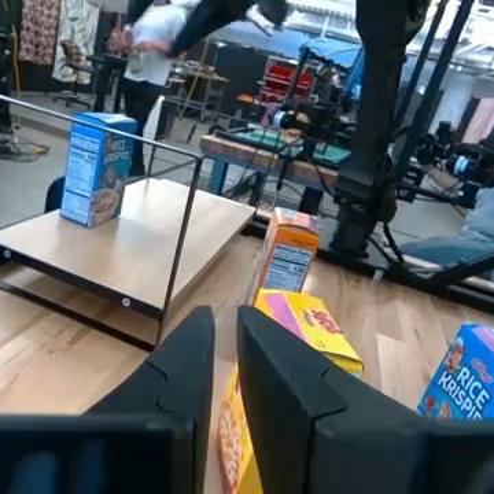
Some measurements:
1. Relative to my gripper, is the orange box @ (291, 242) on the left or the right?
Right.
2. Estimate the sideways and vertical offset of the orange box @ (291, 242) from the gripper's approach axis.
Right 8.4 cm, then down 8.0 cm.
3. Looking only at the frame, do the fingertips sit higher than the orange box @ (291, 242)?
No.
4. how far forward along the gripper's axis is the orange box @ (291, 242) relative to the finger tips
30.1 cm.
